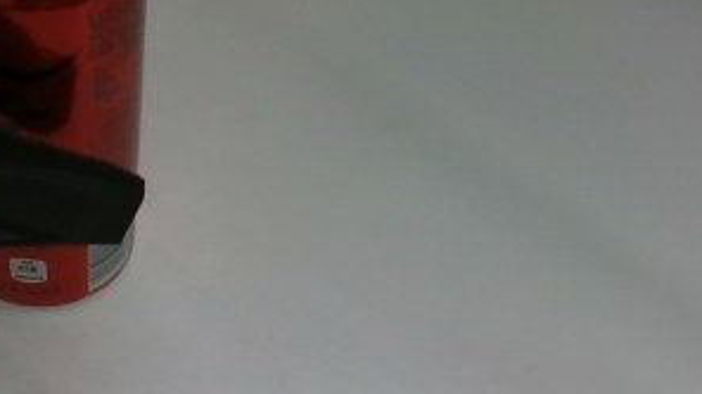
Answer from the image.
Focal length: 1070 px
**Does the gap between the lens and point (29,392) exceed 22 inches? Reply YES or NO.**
NO

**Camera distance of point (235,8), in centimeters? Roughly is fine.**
47

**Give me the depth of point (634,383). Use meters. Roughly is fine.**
0.40

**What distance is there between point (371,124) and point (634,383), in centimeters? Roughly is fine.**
15

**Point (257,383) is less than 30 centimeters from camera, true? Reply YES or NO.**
NO

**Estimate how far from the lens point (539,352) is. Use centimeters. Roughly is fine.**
40

